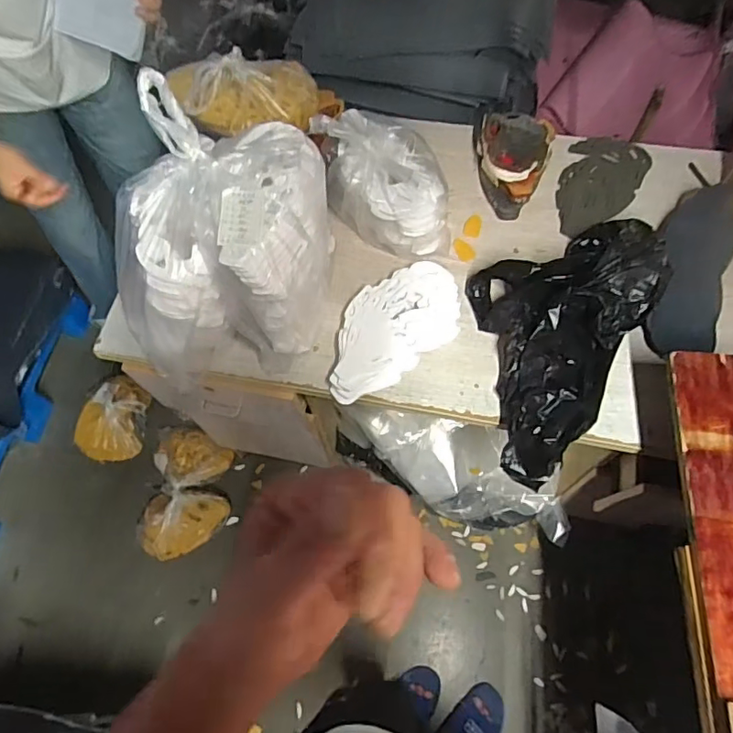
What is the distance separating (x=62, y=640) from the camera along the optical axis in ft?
4.900

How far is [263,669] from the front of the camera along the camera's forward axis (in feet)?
0.812

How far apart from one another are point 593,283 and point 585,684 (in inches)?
42.86

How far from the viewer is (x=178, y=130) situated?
2.051ft

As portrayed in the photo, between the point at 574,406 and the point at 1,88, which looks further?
the point at 1,88

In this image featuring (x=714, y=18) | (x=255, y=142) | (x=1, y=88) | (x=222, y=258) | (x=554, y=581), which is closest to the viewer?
(x=222, y=258)

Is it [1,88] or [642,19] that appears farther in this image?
[642,19]

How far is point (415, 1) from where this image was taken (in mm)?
1411

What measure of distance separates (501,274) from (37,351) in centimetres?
134.1

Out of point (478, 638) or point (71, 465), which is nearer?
point (478, 638)

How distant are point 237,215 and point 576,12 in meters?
1.898

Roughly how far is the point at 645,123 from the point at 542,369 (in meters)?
0.546

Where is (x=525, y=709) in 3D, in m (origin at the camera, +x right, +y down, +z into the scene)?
(0.377, 0.813, 1.290)

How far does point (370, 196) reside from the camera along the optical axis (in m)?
0.819

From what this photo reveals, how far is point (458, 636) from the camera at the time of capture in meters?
1.363

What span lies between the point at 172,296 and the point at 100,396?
1.040 m

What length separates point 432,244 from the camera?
89.5cm

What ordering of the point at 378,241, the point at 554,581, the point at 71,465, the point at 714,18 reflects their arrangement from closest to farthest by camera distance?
the point at 378,241
the point at 554,581
the point at 71,465
the point at 714,18

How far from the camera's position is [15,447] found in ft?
5.155

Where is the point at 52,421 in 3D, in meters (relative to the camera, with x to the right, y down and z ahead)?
(-0.949, 0.165, 1.645)

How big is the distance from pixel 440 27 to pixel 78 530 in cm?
172.9

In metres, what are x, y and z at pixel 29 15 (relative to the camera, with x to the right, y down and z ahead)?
(-0.574, -0.599, 0.928)

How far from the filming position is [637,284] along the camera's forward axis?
79.9 centimetres
